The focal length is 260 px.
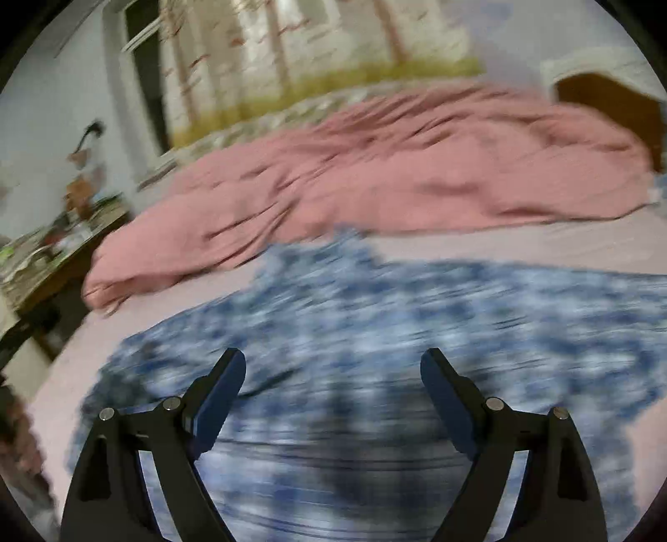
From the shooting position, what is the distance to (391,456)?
6.07 inches

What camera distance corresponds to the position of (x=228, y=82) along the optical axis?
2.456ft

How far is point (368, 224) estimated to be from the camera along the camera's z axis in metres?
0.42

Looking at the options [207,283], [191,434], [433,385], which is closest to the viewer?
[191,434]

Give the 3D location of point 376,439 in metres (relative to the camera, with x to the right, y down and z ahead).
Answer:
(0.034, 0.123, 0.171)

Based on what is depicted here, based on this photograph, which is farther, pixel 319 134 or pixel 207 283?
pixel 319 134

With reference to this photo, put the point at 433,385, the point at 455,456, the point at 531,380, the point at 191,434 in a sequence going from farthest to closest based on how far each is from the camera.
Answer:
the point at 531,380 > the point at 455,456 > the point at 433,385 > the point at 191,434

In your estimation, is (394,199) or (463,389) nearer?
(463,389)

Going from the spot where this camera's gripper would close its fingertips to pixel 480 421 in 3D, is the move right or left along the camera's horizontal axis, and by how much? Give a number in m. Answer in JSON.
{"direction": "right", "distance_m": 0.045}

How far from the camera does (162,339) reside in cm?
34.5

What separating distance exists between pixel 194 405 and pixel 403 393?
0.582 ft

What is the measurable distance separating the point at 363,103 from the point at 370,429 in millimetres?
679

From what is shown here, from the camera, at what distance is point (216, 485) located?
5.84 inches

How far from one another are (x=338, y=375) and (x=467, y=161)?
15.13 inches

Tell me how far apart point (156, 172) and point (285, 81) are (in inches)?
33.24

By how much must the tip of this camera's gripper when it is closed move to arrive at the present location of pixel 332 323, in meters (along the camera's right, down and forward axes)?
(-0.001, 0.012, 0.164)

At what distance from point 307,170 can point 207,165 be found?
30.7 centimetres

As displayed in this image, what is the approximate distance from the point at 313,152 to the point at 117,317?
0.67 m

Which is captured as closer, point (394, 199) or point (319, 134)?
point (394, 199)

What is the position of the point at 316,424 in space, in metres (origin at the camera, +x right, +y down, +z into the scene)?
(-0.014, 0.121, 0.194)

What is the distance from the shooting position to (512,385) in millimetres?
165

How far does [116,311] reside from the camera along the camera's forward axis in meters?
0.53

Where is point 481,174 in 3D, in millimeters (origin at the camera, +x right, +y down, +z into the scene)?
(246, -177, 347)

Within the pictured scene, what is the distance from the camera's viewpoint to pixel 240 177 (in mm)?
555

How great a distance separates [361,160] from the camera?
1.732 ft

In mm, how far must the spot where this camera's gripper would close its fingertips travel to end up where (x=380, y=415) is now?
101

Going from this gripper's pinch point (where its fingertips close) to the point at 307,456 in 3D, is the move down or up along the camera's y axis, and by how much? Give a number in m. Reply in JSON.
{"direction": "down", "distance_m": 0.101}
